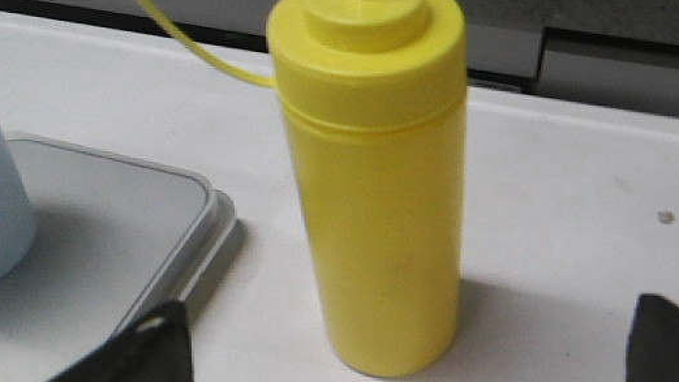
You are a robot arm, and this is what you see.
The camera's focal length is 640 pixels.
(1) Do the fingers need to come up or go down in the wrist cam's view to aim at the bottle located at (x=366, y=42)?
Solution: up
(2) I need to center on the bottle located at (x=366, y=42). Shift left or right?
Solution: left
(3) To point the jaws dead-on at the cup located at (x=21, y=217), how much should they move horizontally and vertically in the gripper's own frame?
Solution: left 0.175 metres / down 0.048 metres
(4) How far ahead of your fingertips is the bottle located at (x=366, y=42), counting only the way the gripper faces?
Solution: 0.082 metres
